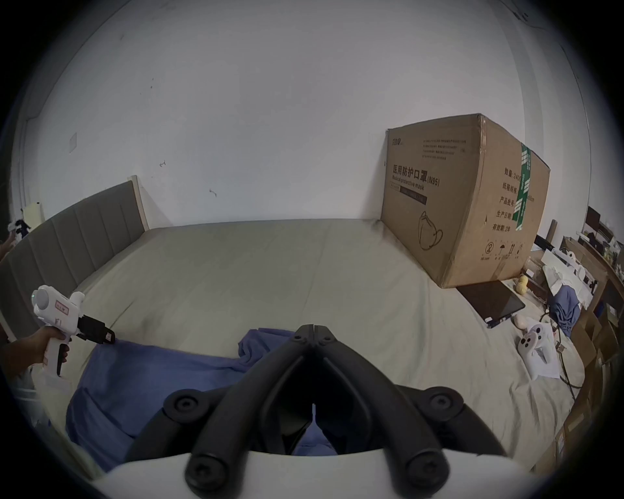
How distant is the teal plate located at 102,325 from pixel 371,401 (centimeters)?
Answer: The camera can't see the teal plate from here.
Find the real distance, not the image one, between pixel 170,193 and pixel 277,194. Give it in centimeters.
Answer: 67.3 cm
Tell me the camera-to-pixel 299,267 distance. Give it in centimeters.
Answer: 55.8 cm
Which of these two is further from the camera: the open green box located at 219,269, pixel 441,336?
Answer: This image doesn't seem to have an open green box in it.
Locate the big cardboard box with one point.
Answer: 462,206
